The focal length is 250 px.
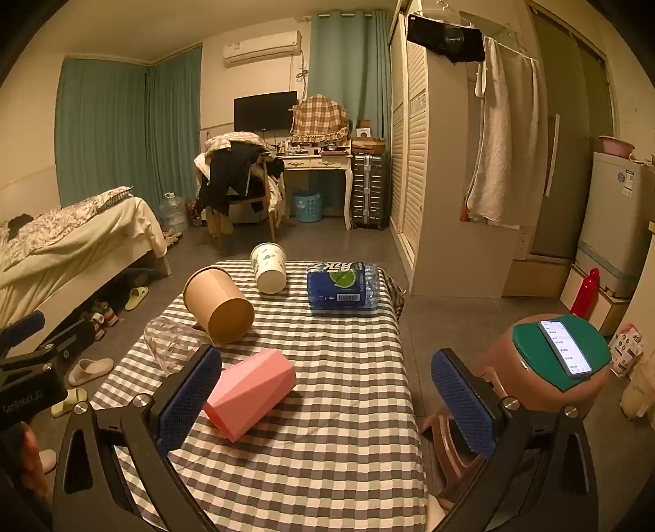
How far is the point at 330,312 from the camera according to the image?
40.1 centimetres

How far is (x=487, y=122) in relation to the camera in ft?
2.848

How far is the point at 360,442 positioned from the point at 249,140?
1.886 meters

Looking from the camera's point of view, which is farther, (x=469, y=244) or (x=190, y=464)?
(x=469, y=244)

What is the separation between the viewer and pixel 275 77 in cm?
214.2

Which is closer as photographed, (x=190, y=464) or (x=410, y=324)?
(x=190, y=464)

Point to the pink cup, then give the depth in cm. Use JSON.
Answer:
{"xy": [250, 395], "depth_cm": 20.7}

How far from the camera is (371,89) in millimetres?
2102

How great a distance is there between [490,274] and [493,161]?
65.3 cm

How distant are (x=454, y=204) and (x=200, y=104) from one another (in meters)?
3.151

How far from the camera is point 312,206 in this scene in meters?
2.559

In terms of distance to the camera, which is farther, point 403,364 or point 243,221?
point 243,221

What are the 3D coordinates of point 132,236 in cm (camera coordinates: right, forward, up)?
(-120.0, 119.4, 23.7)

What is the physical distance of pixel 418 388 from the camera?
827 millimetres

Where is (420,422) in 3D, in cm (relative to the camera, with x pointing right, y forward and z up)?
(30.7, 69.6, -49.0)

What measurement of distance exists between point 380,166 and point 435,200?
118.8cm

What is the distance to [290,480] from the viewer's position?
0.167 metres

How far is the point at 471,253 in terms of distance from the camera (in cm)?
121.6
